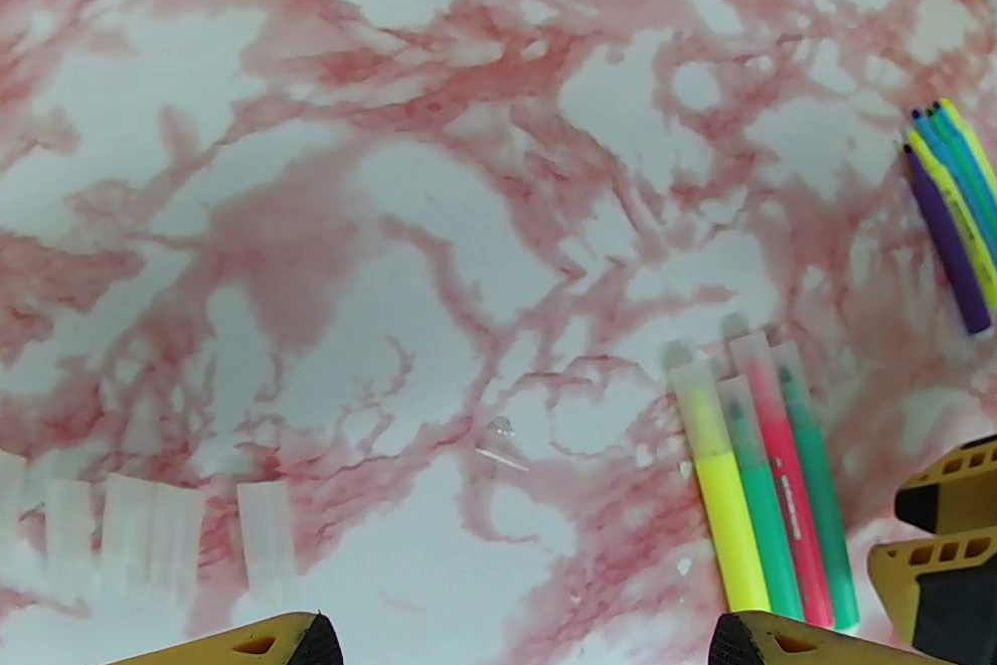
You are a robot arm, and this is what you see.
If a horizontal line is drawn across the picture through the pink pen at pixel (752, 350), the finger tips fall below it.
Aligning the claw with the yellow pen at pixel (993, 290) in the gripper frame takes 0.298 meters right and 0.056 meters down.
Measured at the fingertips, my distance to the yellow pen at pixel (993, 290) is 0.380 meters.
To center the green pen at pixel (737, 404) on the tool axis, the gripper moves 0.092 meters right and 0.059 meters down.
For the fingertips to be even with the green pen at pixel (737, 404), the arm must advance 0.138 meters.
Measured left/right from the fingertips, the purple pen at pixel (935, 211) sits 0.251 meters right.
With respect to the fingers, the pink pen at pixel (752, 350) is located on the right.
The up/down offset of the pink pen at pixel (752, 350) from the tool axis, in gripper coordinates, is 0.047 meters down.
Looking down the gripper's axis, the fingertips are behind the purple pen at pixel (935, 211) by 0.249 meters.
